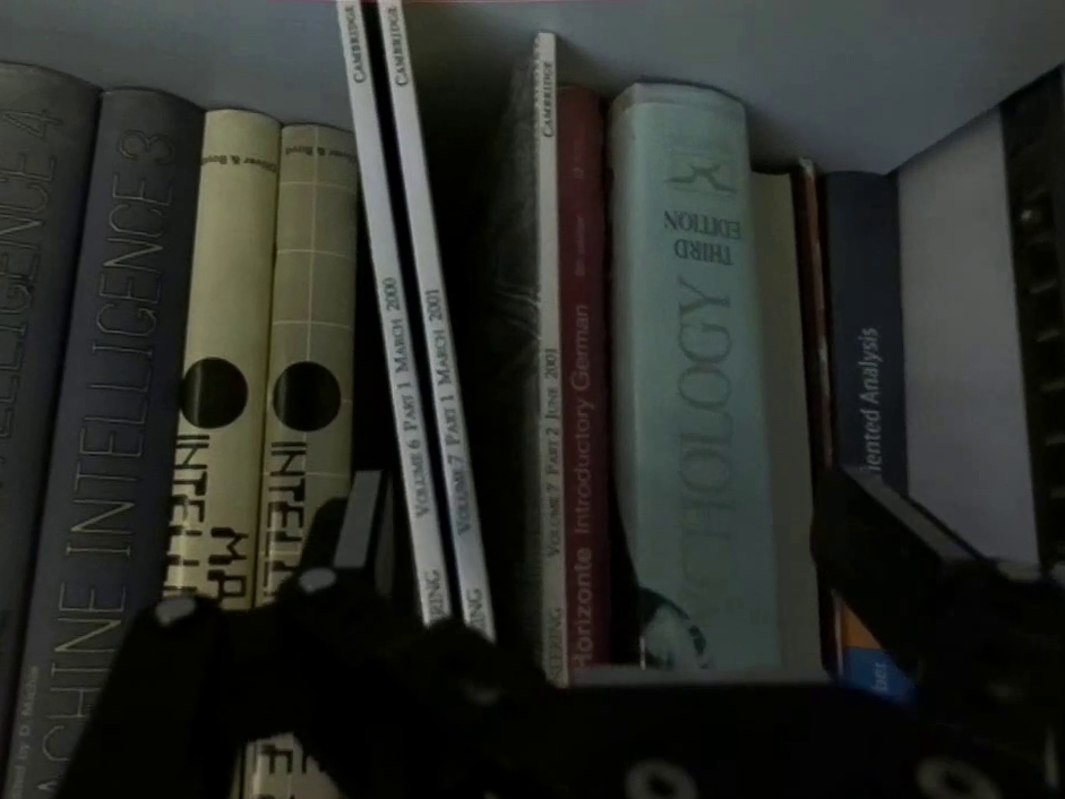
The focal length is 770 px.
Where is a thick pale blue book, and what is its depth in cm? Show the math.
Position in the image: (686, 338)
Edge pixels: (614, 386), (763, 374)
Size in the image = √((763 - 614)² + (386 - 374)²) = 149 px
Real size ≈ 4.3 cm
Depth = focal length · real size / size in the image = 770 · 4.3 / 149 = 22.2 cm
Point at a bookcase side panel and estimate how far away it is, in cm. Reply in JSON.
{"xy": [962, 338], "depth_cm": 23.9}
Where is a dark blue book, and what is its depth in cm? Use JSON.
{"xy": [861, 283], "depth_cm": 26.3}
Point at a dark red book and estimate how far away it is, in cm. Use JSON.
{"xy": [580, 338], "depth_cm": 22.5}
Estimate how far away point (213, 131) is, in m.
0.27
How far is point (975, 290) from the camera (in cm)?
23.7
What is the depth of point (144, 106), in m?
0.26
